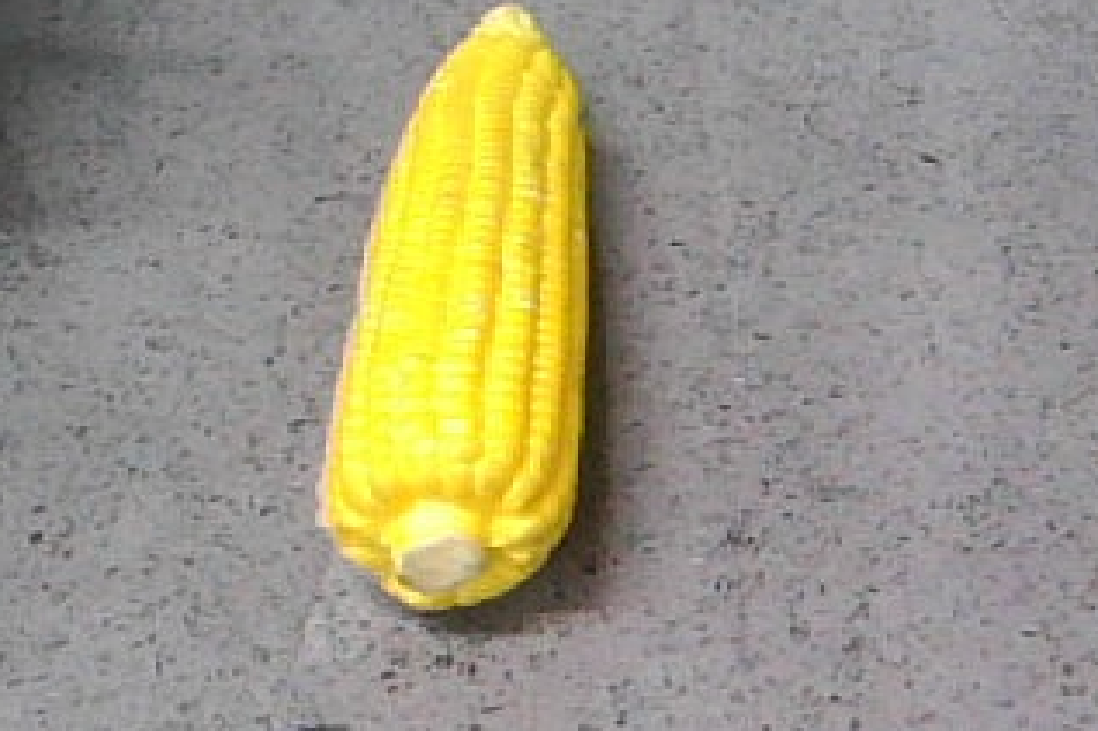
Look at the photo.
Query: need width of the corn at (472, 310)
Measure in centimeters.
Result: about 4.7 centimeters
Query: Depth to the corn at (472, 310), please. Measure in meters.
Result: about 0.334 meters
